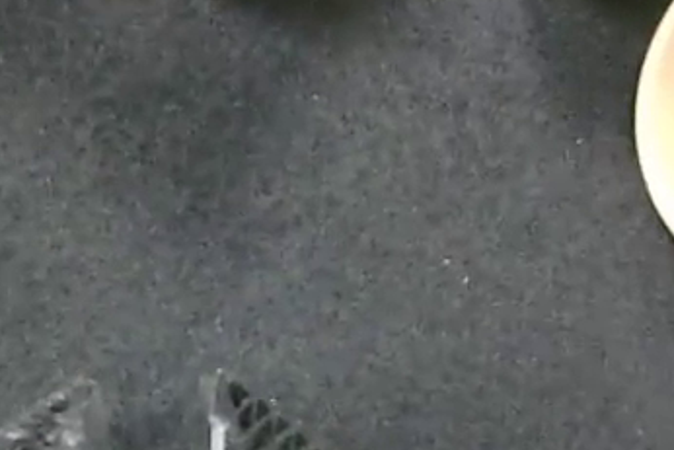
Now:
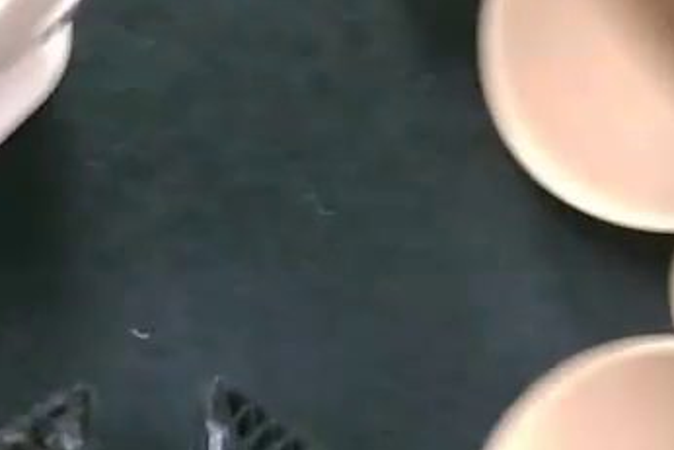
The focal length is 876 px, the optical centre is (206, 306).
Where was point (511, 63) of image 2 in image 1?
[666, 130]
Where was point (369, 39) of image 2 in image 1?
[514, 99]
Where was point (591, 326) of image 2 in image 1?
out of view
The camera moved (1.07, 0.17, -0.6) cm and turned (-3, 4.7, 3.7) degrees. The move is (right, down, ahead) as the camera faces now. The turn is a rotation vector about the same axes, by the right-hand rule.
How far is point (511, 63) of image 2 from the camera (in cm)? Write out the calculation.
In image 1: (666, 130)
Lens distortion: small
With the camera's turn undone = (666, 130) rotated by (3, -4.7, -3.7) degrees = (570, 63)
Parallax in x = 570 - 511 = 59 px
Pixels from centre = 570 - 206 = 364 px
Depth = (focal length × move right - pixels from centre × move ahead) / parallax = (876 × 1.07 - 364 × (-0.6)) / 59 = (937.32 - (-218.4)) / 59 = 1155.72 / 59 = 19.6 cm
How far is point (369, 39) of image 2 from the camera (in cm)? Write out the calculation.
In image 1: (514, 99)
Lens distortion: small
With the camera's turn undone = (514, 99) rotated by (3, -4.7, -3.7) degrees = (424, 39)
Parallax in x = 424 - 369 = 55 px
Pixels from centre = 424 - 206 = 218 px
Depth = (focal length × move right - pixels from centre × move ahead) / parallax = (876 × 1.07 - 218 × (-0.6)) / 55 = (937.32 - (-130.8)) / 55 = 1068.12 / 55 = 19.4 cm
